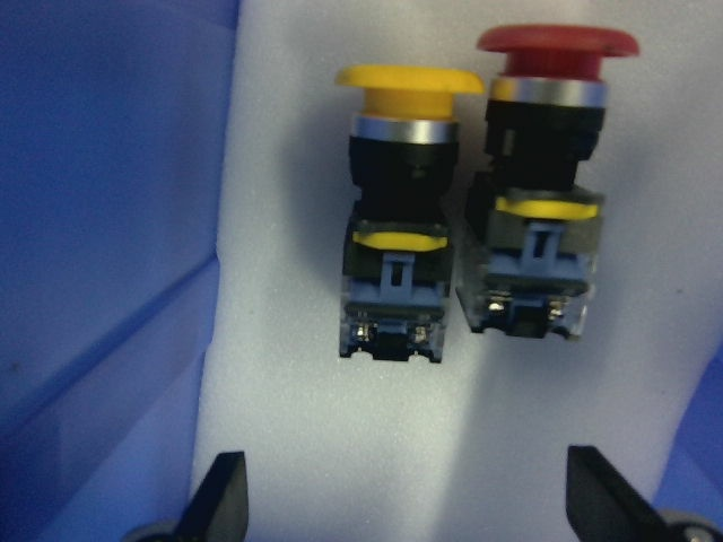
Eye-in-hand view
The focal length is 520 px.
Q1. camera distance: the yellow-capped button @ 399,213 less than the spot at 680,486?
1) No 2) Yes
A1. 2

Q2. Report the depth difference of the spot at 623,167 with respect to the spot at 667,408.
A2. -0.027m

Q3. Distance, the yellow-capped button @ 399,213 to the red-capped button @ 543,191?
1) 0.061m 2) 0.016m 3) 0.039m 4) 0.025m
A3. 3

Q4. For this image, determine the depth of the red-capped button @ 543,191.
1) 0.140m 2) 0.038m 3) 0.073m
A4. 1

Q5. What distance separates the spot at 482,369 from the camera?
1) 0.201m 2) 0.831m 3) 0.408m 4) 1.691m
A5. 1

